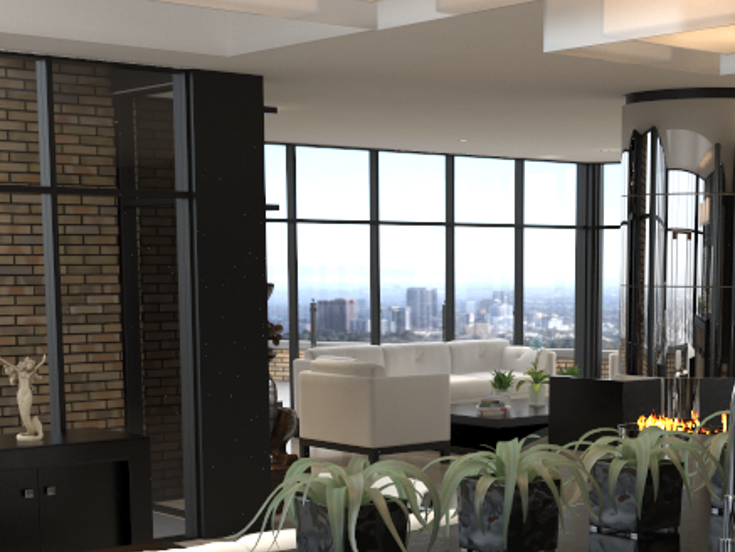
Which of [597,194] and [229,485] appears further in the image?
[597,194]

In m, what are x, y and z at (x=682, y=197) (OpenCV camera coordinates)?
(2.02, -0.50, 9.57)

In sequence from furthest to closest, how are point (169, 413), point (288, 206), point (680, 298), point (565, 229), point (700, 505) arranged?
point (565, 229), point (288, 206), point (680, 298), point (169, 413), point (700, 505)

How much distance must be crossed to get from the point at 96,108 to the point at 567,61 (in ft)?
8.59

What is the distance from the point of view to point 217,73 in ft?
29.2

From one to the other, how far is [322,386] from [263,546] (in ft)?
25.1

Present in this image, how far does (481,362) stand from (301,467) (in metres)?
12.5

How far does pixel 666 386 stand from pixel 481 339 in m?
5.95

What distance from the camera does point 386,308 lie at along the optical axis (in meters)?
14.9

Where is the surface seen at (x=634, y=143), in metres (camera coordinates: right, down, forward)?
(1.75, -0.86, 9.82)

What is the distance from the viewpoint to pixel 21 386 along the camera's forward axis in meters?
7.68

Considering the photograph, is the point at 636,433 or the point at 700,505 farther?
the point at 636,433

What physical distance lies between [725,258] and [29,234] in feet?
14.1

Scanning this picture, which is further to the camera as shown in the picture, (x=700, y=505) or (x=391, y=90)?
(x=391, y=90)

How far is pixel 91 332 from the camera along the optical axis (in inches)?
335

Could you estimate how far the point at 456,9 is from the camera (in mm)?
2538

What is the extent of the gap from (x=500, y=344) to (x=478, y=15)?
8.75m

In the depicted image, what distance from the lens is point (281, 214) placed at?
46.4 ft

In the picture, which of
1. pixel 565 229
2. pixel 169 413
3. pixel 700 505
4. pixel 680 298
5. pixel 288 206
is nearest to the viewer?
pixel 700 505

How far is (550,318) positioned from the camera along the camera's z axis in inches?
643

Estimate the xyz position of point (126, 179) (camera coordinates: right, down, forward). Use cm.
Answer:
(-135, -53, 865)

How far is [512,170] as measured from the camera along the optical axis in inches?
629

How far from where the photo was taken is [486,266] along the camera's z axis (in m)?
15.7
